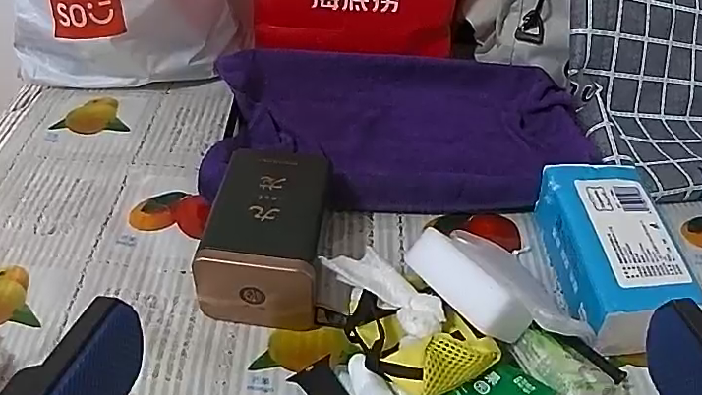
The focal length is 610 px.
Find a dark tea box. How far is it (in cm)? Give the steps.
Position in the image: (264, 245)
Edges: (204, 232), (317, 244)
Apparent size = √((317 - 204)² + (244 - 232)²) = 114 px
Actual size ≈ 7.6 cm
Depth = focal length · actual size / apparent size = 610 · 7.6 / 114 = 40.7 cm
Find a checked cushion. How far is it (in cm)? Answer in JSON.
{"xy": [663, 58], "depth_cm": 63.9}
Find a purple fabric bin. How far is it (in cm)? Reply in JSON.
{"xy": [397, 127], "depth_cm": 61.0}
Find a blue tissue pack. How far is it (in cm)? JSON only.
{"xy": [614, 250], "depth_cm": 41.2}
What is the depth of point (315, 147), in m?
0.557
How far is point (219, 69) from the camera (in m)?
0.593
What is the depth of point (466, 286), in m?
0.352
